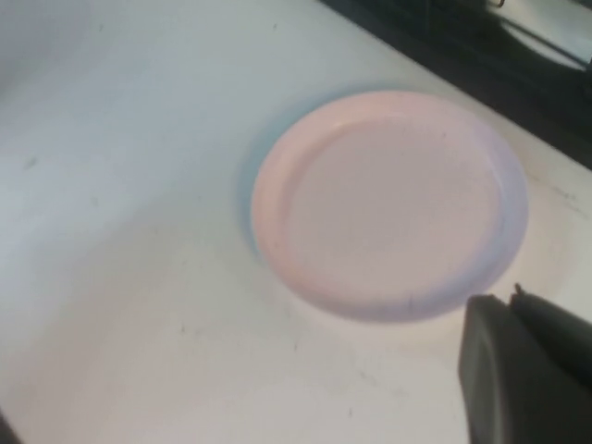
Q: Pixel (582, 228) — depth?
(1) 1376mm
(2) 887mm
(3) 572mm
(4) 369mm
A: 4
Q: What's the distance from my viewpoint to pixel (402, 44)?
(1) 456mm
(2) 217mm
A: 1
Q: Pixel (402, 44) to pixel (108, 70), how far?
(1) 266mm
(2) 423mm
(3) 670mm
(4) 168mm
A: 1
